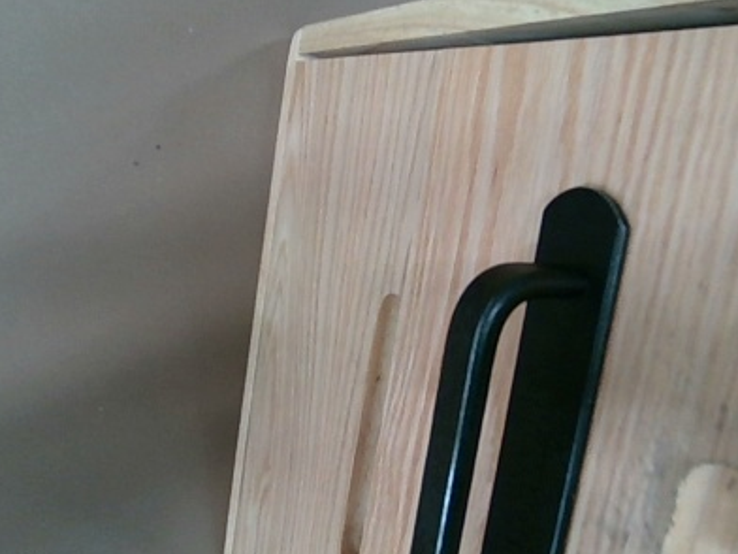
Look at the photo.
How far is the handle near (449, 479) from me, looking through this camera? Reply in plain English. From the viewpoint of this photo, the handle near (449, 479) is 19.1 centimeters away.
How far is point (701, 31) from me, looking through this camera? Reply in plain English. From the viewpoint of this photo, point (701, 31) is 17.1 centimeters away.
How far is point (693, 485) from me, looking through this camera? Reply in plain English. From the viewpoint of this photo, point (693, 485) is 16.3 centimeters away.
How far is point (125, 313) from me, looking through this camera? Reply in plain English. From the viewpoint of this photo, point (125, 313) is 38.7 centimeters away.
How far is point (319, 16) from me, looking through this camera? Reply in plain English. From the viewpoint of this photo, point (319, 16) is 40.1 centimeters away.
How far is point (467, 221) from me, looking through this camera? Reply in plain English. From the viewpoint of this photo, point (467, 221) is 24.2 centimeters away.
